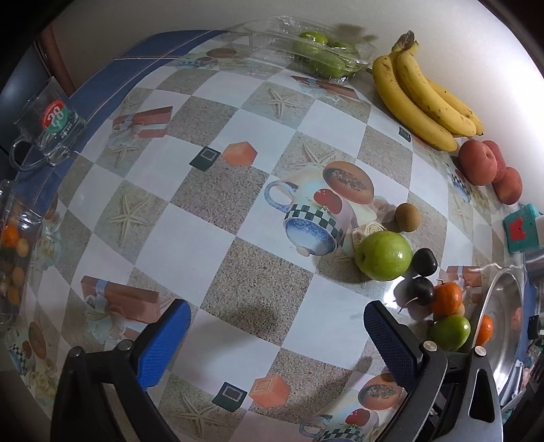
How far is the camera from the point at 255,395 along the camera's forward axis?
0.417ft

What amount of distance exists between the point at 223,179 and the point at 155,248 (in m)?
0.081

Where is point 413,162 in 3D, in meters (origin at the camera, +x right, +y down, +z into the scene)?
(0.165, -0.092, 0.197)

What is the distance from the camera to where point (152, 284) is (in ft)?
0.464

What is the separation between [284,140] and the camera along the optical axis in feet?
0.608

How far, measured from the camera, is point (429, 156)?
8.11 inches

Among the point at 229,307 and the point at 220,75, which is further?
the point at 220,75

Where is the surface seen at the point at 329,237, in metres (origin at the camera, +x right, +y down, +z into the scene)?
(0.044, -0.002, 0.166)

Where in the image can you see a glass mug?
[51, 126]

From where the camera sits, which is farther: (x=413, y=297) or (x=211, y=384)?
(x=413, y=297)

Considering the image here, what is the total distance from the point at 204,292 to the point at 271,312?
0.051 meters

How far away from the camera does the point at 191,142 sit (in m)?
0.176

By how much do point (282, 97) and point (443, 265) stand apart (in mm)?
258

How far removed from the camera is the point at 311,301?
0.151 metres

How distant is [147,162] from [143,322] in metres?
0.147

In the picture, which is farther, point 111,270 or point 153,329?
point 111,270

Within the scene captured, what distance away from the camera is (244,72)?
0.685 feet

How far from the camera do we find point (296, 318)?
0.482ft
